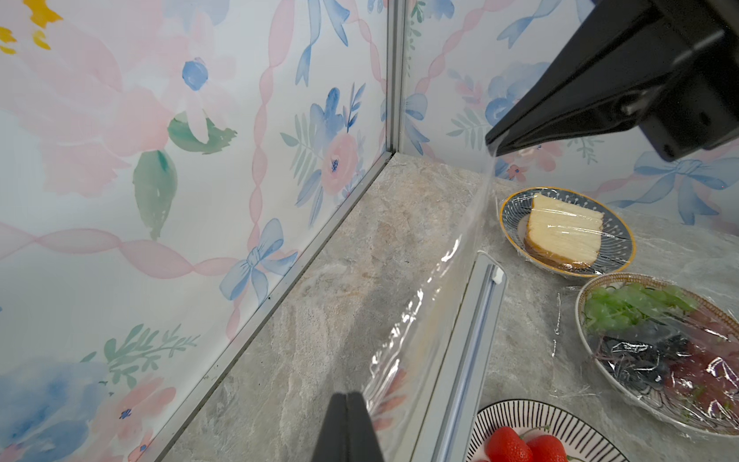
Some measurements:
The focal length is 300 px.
Which has the larger depth value, the spot at pixel [599, 44] or the spot at pixel [540, 317]? The spot at pixel [540, 317]
Compute the depth of the spot at pixel [84, 51] in camera coordinates. (Unit: inches) 8.8 inches
Compared with the spot at pixel [319, 356], is the spot at pixel [548, 177] farther from the camera? (yes/no) Yes
the depth at the spot at pixel [674, 55], in inches? 5.2 inches
Estimate the true distance between the spot at pixel [319, 356] and the spot at pixel [599, 44]. (Unit: inches) 16.8 inches
Estimate how far from the lens the spot at pixel [583, 297] is. (Unit: inches) 18.0 inches
